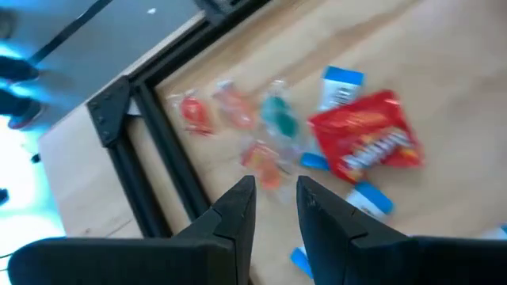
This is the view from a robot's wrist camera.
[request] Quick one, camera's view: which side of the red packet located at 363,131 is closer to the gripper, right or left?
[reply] Left.
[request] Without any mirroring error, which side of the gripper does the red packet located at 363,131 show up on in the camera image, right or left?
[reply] Right.
